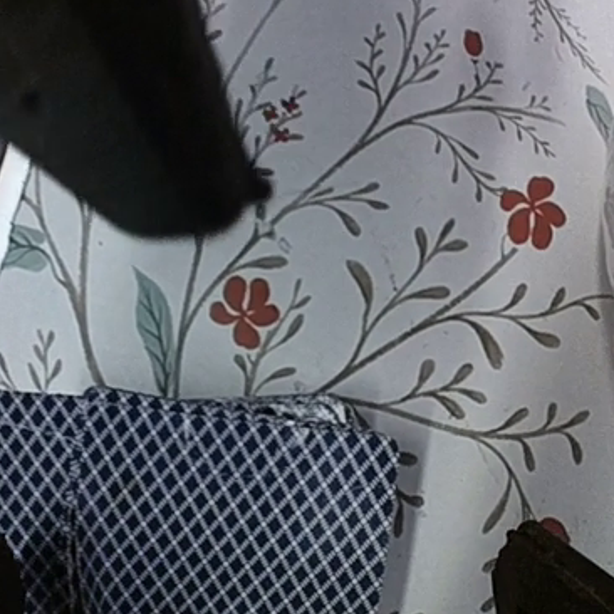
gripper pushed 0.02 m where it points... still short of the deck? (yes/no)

no

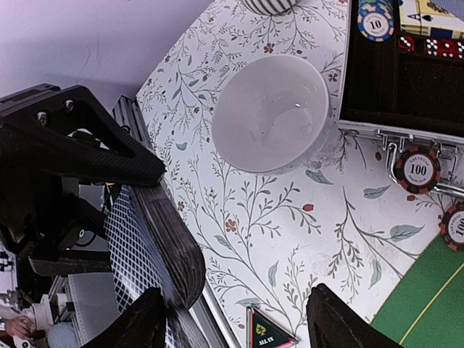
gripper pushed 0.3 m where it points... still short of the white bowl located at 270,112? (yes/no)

no

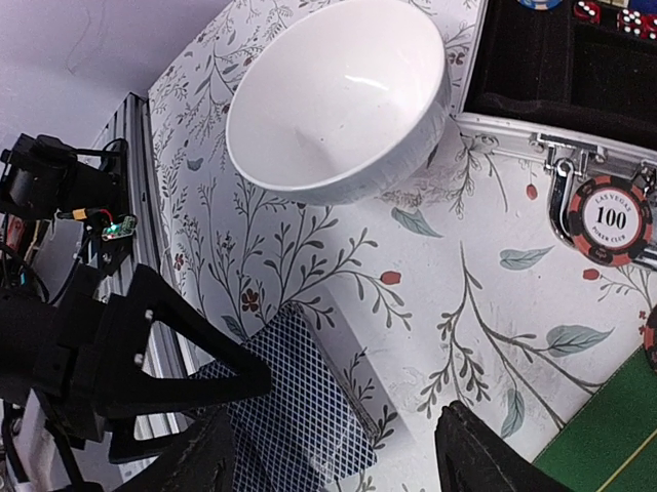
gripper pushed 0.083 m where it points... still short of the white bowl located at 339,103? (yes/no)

yes

